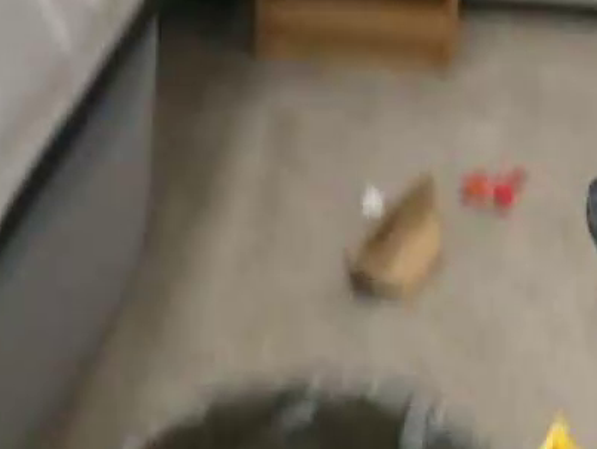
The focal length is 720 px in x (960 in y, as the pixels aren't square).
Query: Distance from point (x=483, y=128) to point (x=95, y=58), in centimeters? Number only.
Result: 78.8
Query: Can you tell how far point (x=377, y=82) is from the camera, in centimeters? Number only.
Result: 135.8
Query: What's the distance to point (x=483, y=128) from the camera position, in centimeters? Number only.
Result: 125.3
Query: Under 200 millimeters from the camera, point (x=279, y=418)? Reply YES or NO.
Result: NO
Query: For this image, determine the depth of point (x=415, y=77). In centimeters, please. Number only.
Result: 138.7
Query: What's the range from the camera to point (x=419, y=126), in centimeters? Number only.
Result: 123.8
